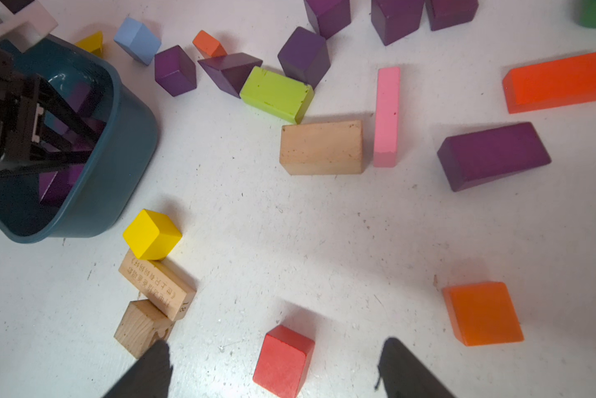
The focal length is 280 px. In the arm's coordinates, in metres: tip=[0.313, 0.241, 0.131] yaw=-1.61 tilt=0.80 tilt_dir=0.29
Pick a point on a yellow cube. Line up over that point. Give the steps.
Yellow cube: pixel (151, 235)
Going straight down, the gripper lands at: (327, 317)
Offset right in the picture ≈ -0.142 m
Offset up in the picture ≈ 0.057 m
Picture right, in the arm's axes = (cos(yaw), sin(yaw)) = (cos(-1.61), sin(-1.61)) = (-0.039, -0.999)
Picture up, in the arm's axes = (-sin(yaw), cos(yaw)) = (0.999, -0.039)
Move = offset right × picture right + offset up × picture up = -0.142 × (-0.039, -0.999) + 0.057 × (0.999, -0.039) = (0.062, 0.140) m
Goal = tip + move = (0.313, 0.241) + (0.062, 0.140) = (0.375, 0.381) m
Distance to move = √(0.062² + 0.140²) = 0.153 m
Lined up already (within 0.02 m)? 0.153 ≥ 0.02, so no
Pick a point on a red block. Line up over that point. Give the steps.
Red block: pixel (286, 351)
Going straight down, the gripper lands at: (327, 317)
Offset right in the picture ≈ -0.023 m
Offset up in the picture ≈ -0.018 m
Picture right, in the arm's axes = (cos(yaw), sin(yaw)) = (cos(-1.61), sin(-1.61)) = (-0.039, -0.999)
Picture up, in the arm's axes = (-sin(yaw), cos(yaw)) = (0.999, -0.039)
Move = offset right × picture right + offset up × picture up = -0.023 × (-0.039, -0.999) + (-0.018) × (0.999, -0.039) = (-0.017, 0.024) m
Goal = tip + move = (0.313, 0.241) + (-0.017, 0.024) = (0.296, 0.265) m
Distance to move = √((-0.017)² + 0.024²) = 0.029 m
Lined up already (within 0.02 m)? 0.029 ≥ 0.02, so no
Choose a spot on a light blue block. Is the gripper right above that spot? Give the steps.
Light blue block: pixel (137, 40)
Going straight down, the gripper lands at: (327, 317)
Offset right in the picture ≈ -0.192 m
Offset up in the picture ≈ 0.262 m
Picture right, in the arm's axes = (cos(yaw), sin(yaw)) = (cos(-1.61), sin(-1.61)) = (-0.039, -0.999)
Picture up, in the arm's axes = (-sin(yaw), cos(yaw)) = (0.999, -0.039)
Move = offset right × picture right + offset up × picture up = -0.192 × (-0.039, -0.999) + 0.262 × (0.999, -0.039) = (0.269, 0.182) m
Goal = tip + move = (0.313, 0.241) + (0.269, 0.182) = (0.582, 0.423) m
Distance to move = √(0.269² + 0.182²) = 0.325 m
Lined up (within 0.02 m)? 0.325 ≥ 0.02, so no
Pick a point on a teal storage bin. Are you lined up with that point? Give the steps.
Teal storage bin: pixel (96, 201)
Going straight down, the gripper lands at: (327, 317)
Offset right in the picture ≈ -0.198 m
Offset up in the picture ≈ 0.087 m
Picture right, in the arm's axes = (cos(yaw), sin(yaw)) = (cos(-1.61), sin(-1.61)) = (-0.039, -0.999)
Picture up, in the arm's axes = (-sin(yaw), cos(yaw)) = (0.999, -0.039)
Move = offset right × picture right + offset up × picture up = -0.198 × (-0.039, -0.999) + 0.087 × (0.999, -0.039) = (0.095, 0.194) m
Goal = tip + move = (0.313, 0.241) + (0.095, 0.194) = (0.408, 0.435) m
Distance to move = √(0.095² + 0.194²) = 0.216 m
Lined up (within 0.02 m)? 0.216 ≥ 0.02, so no
